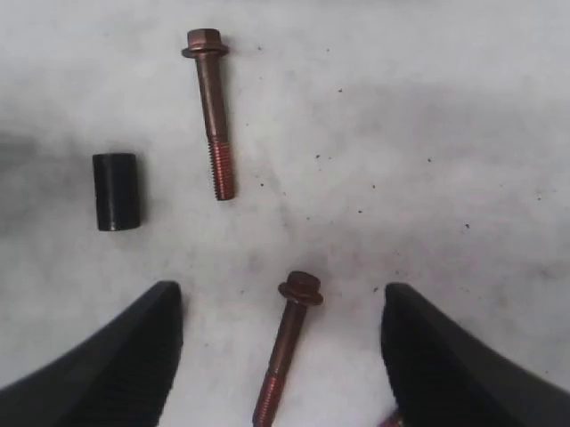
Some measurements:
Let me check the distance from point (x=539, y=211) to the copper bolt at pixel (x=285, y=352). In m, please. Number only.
0.131
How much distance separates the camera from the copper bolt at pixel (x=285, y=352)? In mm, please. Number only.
197
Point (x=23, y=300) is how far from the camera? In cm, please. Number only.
21.2
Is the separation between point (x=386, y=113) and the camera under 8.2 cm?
no
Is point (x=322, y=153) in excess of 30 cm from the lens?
no
